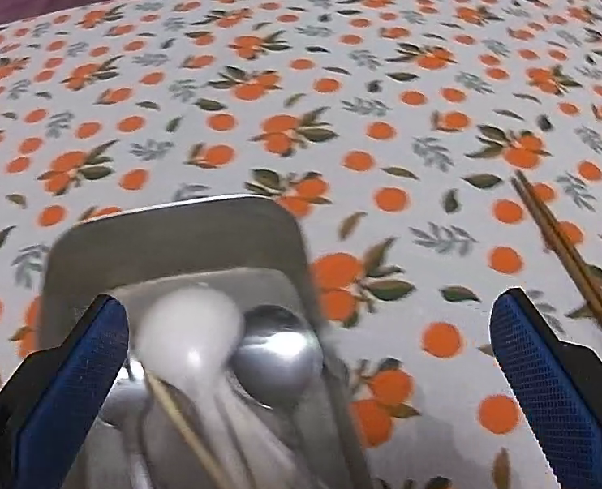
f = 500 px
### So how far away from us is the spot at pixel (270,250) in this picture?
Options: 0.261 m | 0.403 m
0.261 m

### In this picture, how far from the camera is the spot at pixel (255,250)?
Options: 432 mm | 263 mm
263 mm

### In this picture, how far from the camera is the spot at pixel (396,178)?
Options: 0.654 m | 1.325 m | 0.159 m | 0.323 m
0.323 m

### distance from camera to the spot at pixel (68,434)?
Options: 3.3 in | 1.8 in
3.3 in

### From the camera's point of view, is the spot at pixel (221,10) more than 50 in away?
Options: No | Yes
No

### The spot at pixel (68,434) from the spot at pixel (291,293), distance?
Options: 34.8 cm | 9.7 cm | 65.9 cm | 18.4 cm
18.4 cm

